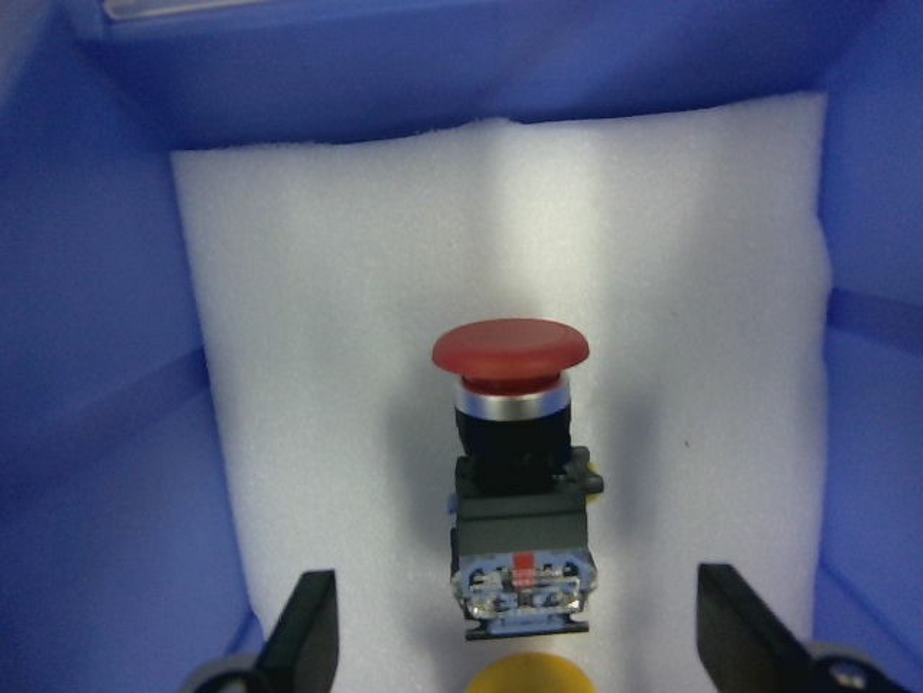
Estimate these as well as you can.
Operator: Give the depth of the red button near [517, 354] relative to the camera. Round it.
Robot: 17 centimetres
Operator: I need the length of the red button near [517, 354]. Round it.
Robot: 4 centimetres
